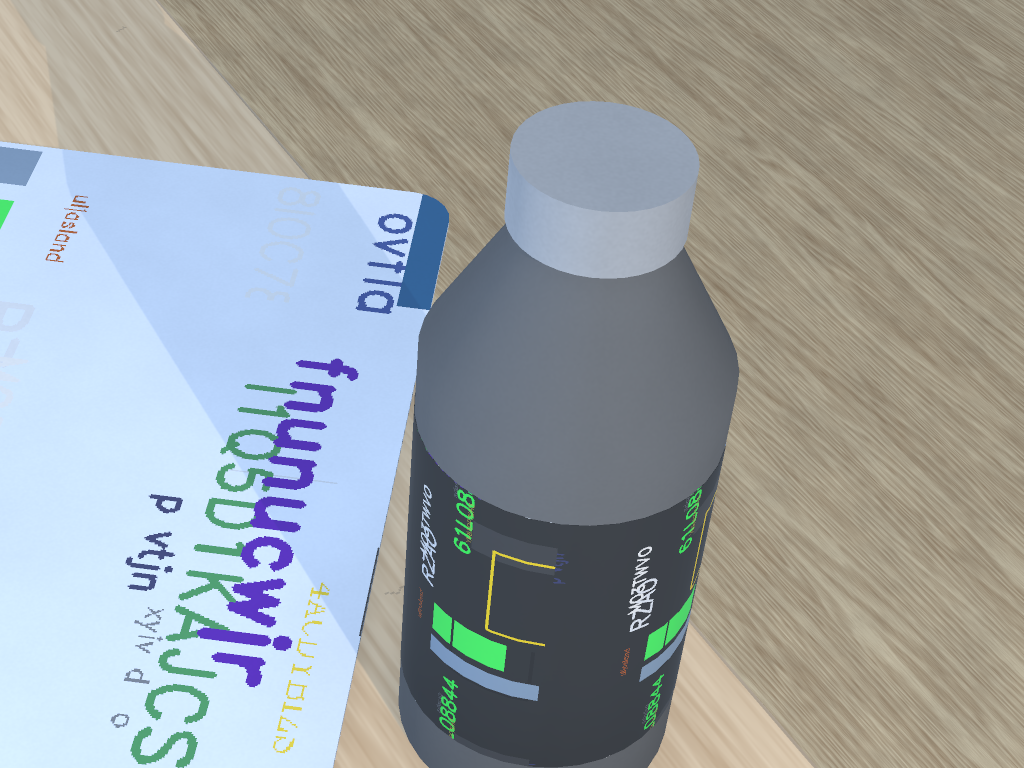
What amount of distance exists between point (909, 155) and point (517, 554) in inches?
74.01

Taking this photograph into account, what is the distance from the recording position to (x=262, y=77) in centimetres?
214.0

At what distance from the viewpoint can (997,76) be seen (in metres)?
2.26

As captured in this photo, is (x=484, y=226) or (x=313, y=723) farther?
(x=484, y=226)

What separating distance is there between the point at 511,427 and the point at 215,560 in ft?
0.41

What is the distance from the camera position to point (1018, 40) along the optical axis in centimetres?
232.7

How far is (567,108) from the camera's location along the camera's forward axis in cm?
30.5

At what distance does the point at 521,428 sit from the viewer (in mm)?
303

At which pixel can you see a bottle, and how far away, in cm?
(565, 457), 30.3 cm

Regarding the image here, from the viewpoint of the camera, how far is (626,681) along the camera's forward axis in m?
0.35

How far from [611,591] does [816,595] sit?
1.32 m

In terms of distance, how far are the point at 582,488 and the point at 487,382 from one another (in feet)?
0.08

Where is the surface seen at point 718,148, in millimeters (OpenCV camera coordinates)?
(232, -264, 2103)

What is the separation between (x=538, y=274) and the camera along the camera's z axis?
0.30 m

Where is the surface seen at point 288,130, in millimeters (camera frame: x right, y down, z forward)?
(-246, -280, 2067)

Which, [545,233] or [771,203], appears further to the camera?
[771,203]

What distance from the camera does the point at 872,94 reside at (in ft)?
7.25
